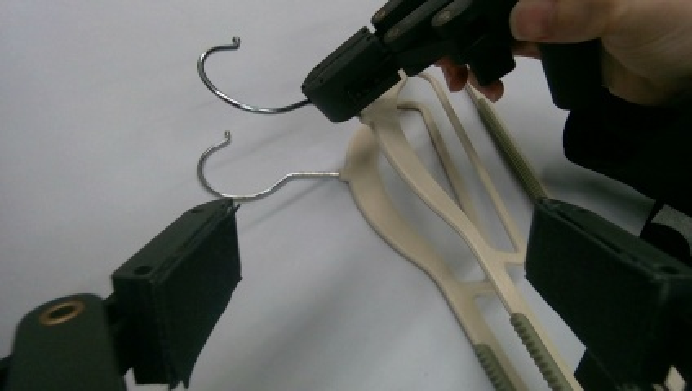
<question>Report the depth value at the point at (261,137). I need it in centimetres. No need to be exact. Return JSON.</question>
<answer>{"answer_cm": 22}</answer>
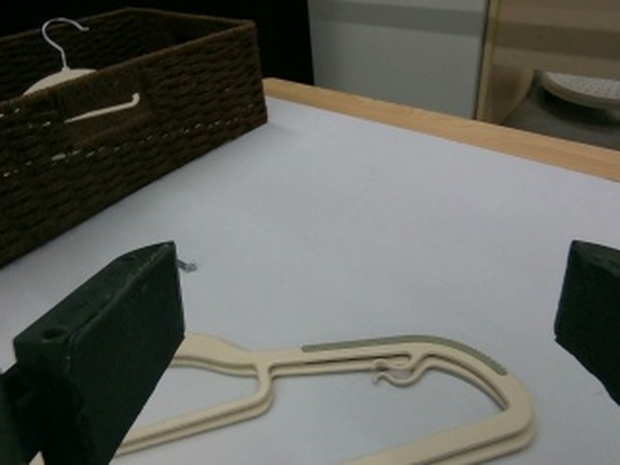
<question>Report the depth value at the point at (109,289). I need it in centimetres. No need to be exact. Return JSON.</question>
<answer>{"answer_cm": 7}</answer>
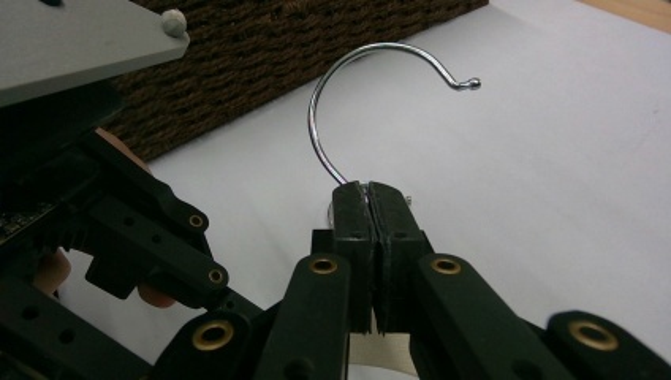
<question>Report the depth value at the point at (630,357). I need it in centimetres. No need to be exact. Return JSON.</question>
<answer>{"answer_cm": 5}</answer>
